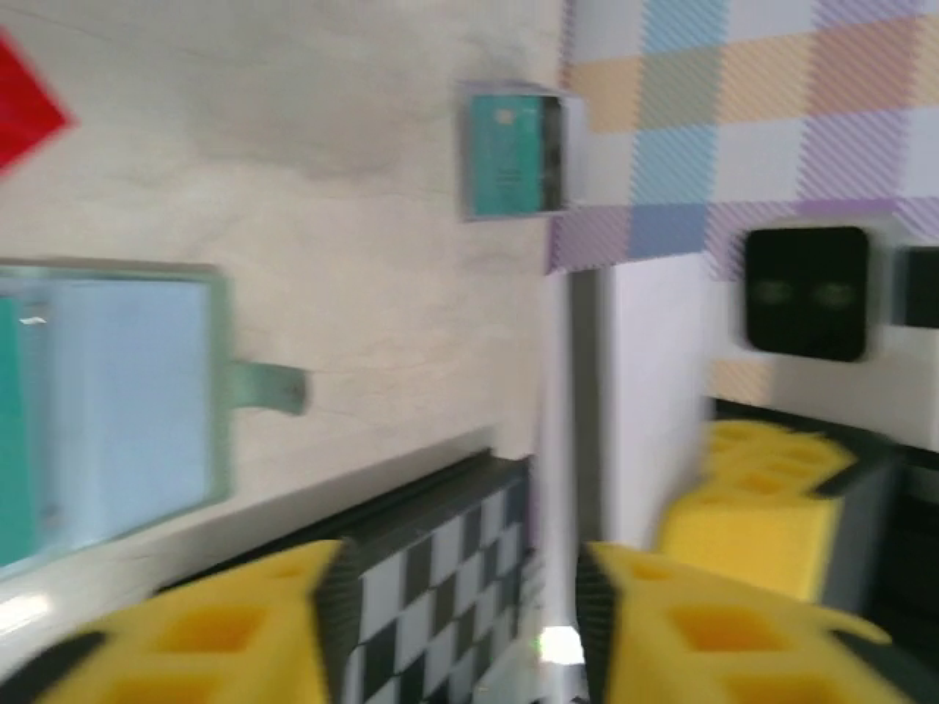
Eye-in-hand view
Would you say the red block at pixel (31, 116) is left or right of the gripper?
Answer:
Left.
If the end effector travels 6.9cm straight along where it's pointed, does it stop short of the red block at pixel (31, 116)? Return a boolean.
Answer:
True
